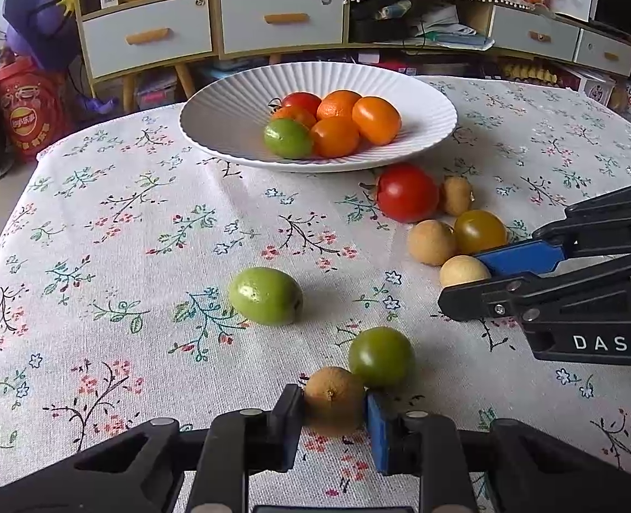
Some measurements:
<question>Does the gap between the lens and the spot at column 612, row 227 exceed 100 mm? Answer yes or no.</question>
<answer>Yes</answer>
<question>Given the spot at column 285, row 40 and the spot at column 474, row 207, return the one farther from the camera. Reply in plain English.</question>
<answer>I'd go with the spot at column 285, row 40.</answer>
<question>How far away from the viewer does the spot at column 74, row 18 sit? (in millimeters) Reply in plain English.</question>
<answer>893 mm or so.</answer>
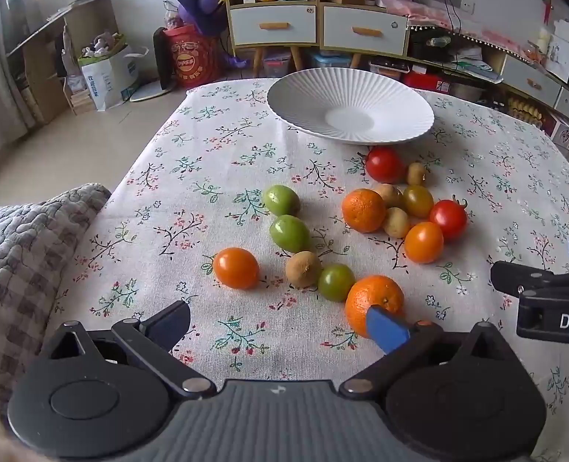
<question>Does the gap between the lens and the spot at column 114, row 237 exceed 110 mm? Answer yes or no.</question>
<answer>Yes</answer>
<question>Given the spot at column 245, row 70 and the spot at column 455, row 66, return the one farther from the camera. Reply in plain English.</question>
<answer>I'd go with the spot at column 245, row 70.</answer>
<question>How far away from the viewer does the spot at column 486, row 167 sit? (in millimeters) Reply in plain English.</question>
<answer>292 mm or so.</answer>
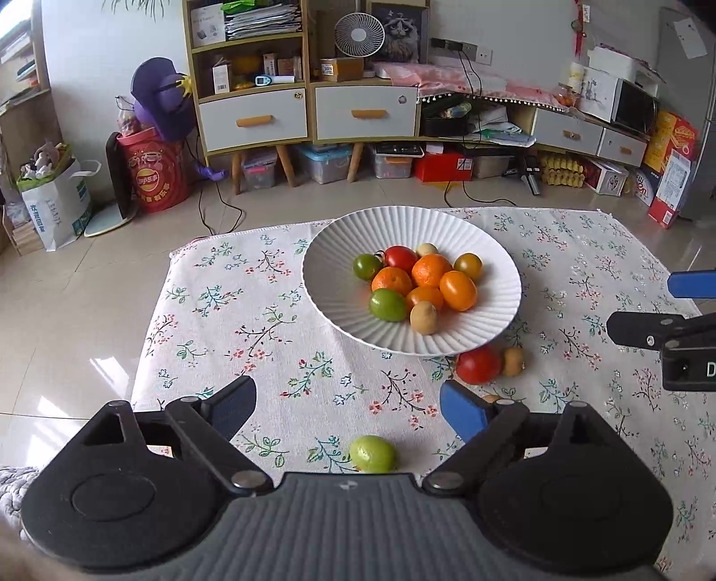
<question>Does the gap between the lens and the spot at column 486, row 445 exceed 45 mm? Answer yes or no.</question>
<answer>Yes</answer>
<question>How far away from the viewer does the spot at column 555, row 191 sit? (in millimeters) Reply in plain English.</question>
<answer>1299 mm or so.</answer>
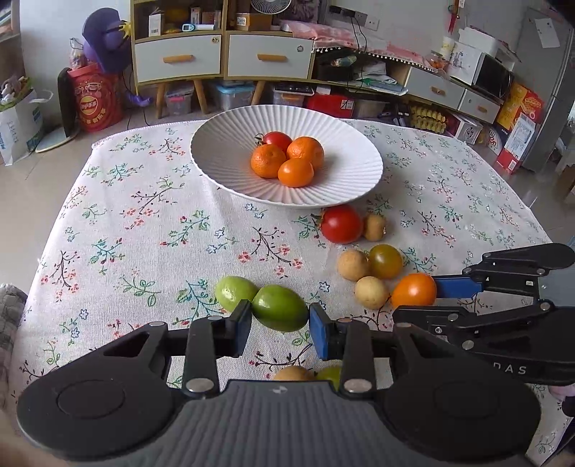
<question>Does the gap between the lens and the spot at column 429, row 153 exceed 800 mm? Answer yes or no.</question>
<answer>No</answer>
<question>How far away from the viewer does the spot at column 398, row 270 sit? (in millimeters) Reply in plain English.</question>
<answer>217 mm or so.</answer>
